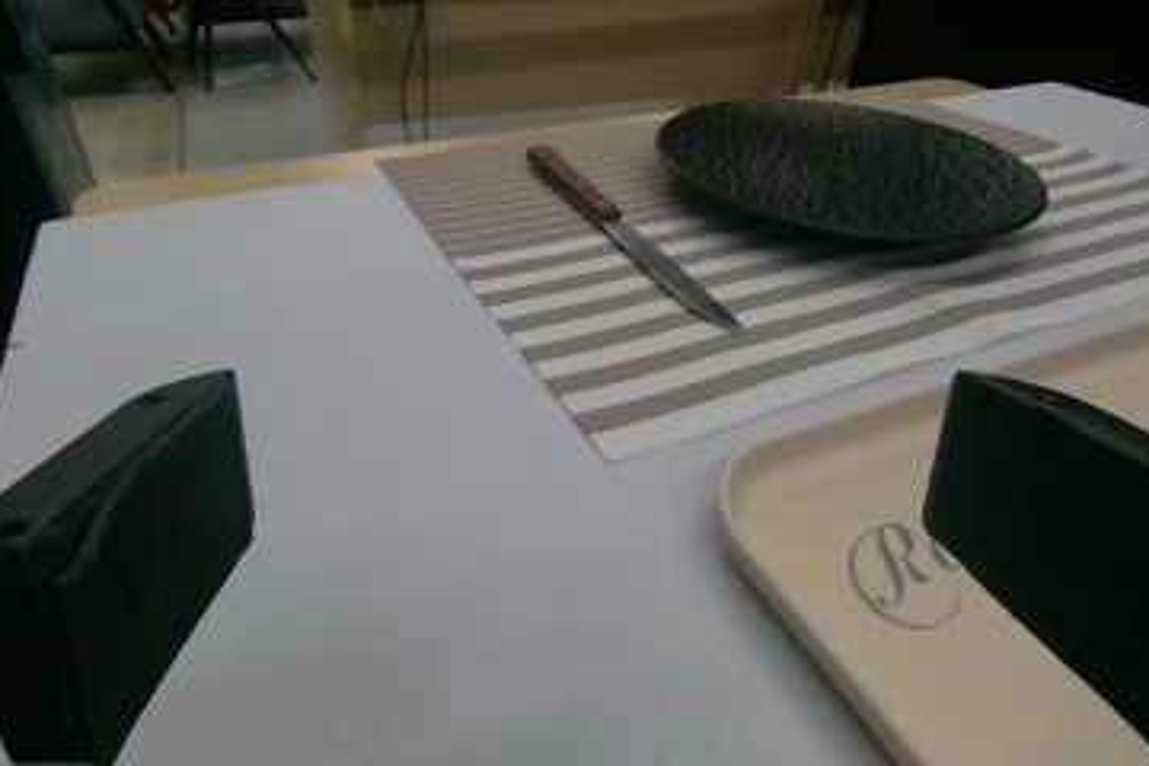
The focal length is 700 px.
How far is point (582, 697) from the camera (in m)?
0.17
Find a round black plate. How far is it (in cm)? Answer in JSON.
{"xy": [853, 170], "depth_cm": 41.8}
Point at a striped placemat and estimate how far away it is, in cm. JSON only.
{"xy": [853, 311], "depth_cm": 30.8}
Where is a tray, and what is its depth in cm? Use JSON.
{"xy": [962, 694], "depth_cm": 16.8}
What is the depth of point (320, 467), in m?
0.23
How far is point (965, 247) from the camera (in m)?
0.36
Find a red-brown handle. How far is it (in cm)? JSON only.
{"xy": [553, 167], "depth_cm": 40.7}
